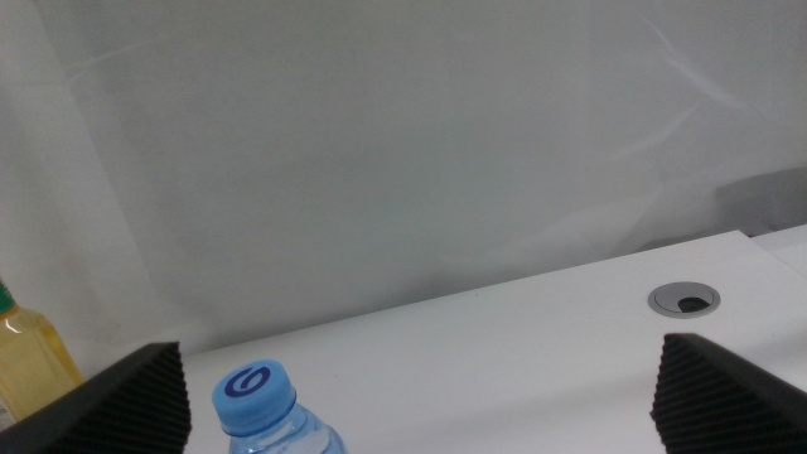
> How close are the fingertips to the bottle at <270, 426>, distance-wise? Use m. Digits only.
0.129
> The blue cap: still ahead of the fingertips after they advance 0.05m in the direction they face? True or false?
True.
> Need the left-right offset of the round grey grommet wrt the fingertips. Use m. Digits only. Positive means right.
+0.228
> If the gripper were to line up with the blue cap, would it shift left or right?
left
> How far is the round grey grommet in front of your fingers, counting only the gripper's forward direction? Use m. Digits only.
0.334
